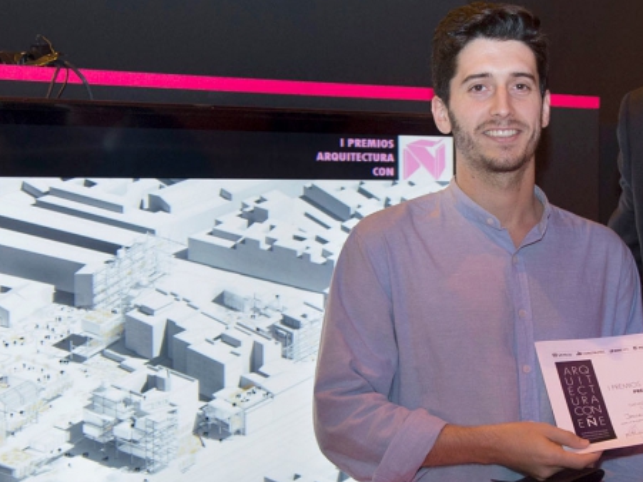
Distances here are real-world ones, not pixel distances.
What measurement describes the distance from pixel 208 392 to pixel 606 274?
0.89 m

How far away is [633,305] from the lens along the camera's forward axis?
1.64 m

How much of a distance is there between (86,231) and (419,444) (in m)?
0.86

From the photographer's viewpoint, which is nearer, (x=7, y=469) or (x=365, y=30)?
(x=7, y=469)

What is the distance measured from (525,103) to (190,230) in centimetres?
78

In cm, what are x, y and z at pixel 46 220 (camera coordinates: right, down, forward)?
(-53, -4, 188)

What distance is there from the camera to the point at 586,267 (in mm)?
1629

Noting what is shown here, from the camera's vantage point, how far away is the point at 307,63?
2295 millimetres

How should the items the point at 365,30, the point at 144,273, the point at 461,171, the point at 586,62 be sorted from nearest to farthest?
the point at 461,171
the point at 144,273
the point at 365,30
the point at 586,62

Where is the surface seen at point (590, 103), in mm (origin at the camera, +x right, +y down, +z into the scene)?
(787, -403, 2613)

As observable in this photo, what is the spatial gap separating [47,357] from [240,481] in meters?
0.49

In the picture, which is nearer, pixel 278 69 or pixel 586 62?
pixel 278 69

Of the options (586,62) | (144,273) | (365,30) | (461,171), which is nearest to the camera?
(461,171)

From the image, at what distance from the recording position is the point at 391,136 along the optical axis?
2144 mm

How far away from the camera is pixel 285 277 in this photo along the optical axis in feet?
6.78

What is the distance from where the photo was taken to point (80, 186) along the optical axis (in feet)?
6.25

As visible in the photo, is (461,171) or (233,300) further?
(233,300)

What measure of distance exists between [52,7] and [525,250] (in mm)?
1177

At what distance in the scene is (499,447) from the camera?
1367mm

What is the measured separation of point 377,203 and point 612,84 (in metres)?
2.14

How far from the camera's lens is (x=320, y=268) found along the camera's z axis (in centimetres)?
210

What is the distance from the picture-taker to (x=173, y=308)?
77.5 inches

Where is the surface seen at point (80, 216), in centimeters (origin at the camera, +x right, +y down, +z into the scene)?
(-48, -5, 191)
